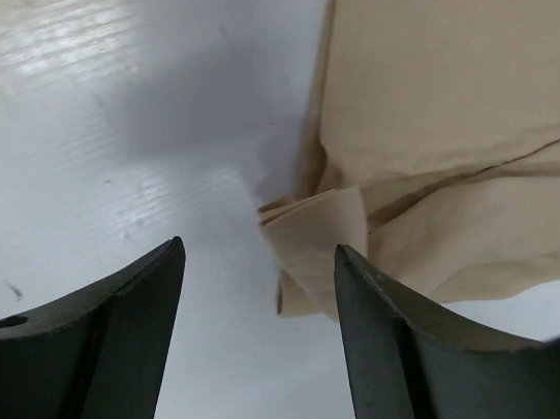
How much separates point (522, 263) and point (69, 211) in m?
0.29

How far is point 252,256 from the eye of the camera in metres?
0.23

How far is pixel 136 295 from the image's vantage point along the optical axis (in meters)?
0.10

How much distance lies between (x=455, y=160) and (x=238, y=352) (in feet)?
0.59

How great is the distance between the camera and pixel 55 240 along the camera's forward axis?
20.1cm

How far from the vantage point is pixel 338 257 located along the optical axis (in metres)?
0.15

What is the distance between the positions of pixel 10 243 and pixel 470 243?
254 mm

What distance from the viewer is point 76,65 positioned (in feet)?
0.56

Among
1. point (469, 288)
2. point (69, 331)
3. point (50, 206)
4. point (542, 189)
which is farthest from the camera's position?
point (469, 288)

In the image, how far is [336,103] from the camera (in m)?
0.21

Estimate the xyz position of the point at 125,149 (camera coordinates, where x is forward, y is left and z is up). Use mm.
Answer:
(192, 74, 29)

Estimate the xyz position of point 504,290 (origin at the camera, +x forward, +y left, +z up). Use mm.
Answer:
(290, -161, -58)

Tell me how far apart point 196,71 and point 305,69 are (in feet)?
0.17

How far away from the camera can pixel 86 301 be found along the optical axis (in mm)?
87

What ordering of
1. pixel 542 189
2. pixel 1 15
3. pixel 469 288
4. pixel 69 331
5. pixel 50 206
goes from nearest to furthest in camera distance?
1. pixel 69 331
2. pixel 1 15
3. pixel 50 206
4. pixel 542 189
5. pixel 469 288

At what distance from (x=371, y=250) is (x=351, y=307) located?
12.8 centimetres

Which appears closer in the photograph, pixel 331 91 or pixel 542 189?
pixel 331 91

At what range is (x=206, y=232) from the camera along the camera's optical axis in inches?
8.69

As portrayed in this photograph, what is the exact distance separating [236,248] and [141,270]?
0.396 feet

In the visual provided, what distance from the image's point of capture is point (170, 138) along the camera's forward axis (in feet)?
0.64

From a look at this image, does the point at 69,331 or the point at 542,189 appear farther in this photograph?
the point at 542,189

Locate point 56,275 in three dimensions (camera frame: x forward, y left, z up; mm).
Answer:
(208, 117, -34)

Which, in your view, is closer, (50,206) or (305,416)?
(50,206)
